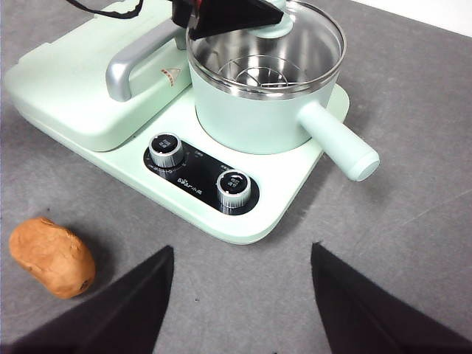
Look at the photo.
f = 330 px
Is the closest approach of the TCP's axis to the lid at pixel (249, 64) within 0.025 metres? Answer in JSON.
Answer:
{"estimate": false}
